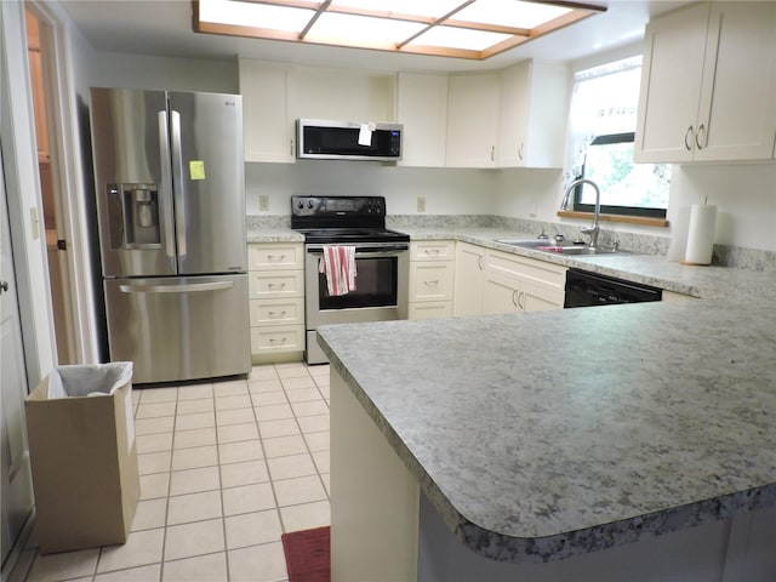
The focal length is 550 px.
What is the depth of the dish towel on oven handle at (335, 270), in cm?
366.8
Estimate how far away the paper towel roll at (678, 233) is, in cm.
277.7
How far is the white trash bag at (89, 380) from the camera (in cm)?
210.4
